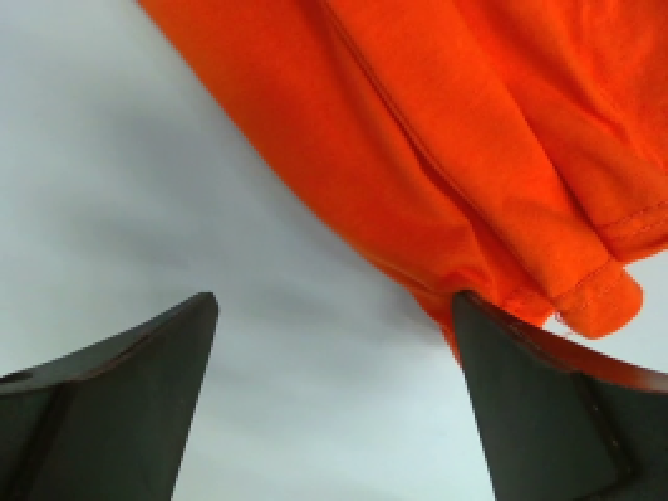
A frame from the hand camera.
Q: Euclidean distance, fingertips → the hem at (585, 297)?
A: 9.0 centimeters
